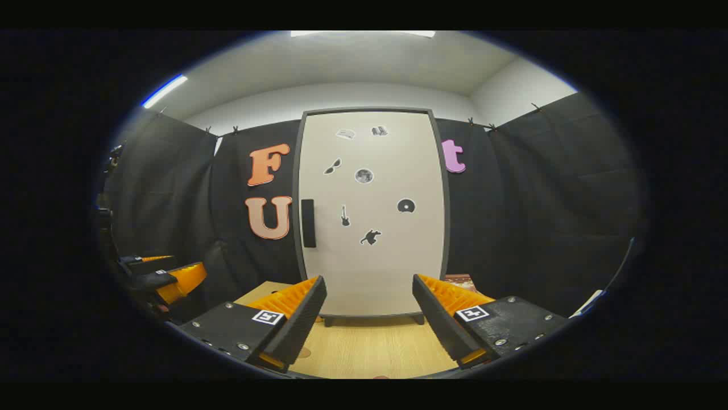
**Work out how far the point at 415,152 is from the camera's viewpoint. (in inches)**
14.9 in

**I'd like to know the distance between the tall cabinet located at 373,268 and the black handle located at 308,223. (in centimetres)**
19.6 cm

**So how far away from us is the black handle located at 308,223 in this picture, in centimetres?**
38.9 cm

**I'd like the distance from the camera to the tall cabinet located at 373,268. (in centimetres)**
40.0 cm

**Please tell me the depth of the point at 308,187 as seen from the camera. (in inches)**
15.7 in

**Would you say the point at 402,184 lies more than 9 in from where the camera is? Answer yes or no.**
yes

